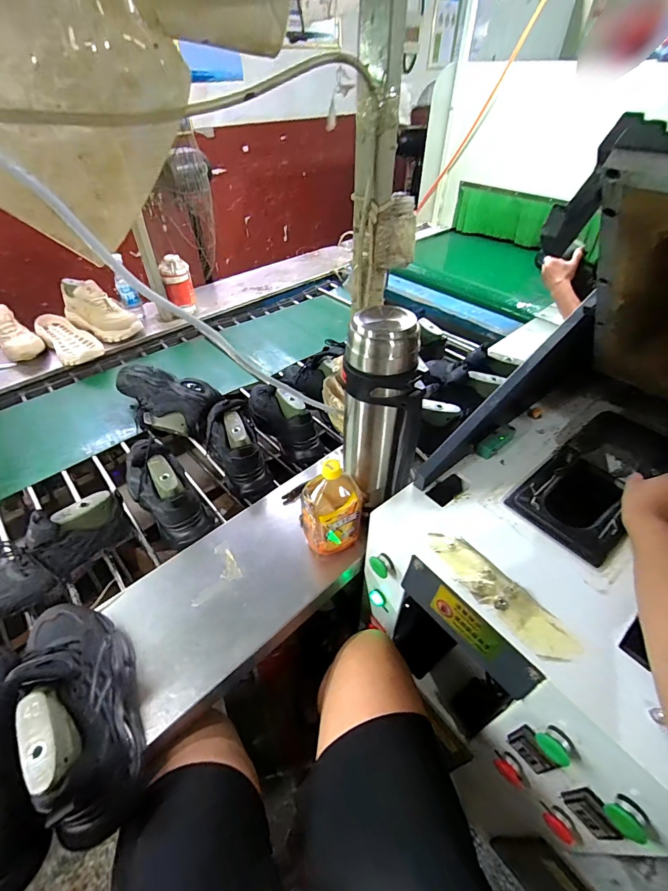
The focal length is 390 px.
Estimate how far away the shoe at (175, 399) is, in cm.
102.8
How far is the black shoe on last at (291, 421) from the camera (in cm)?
98.5
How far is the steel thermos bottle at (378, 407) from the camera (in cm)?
63.5
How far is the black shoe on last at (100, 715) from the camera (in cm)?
49.6
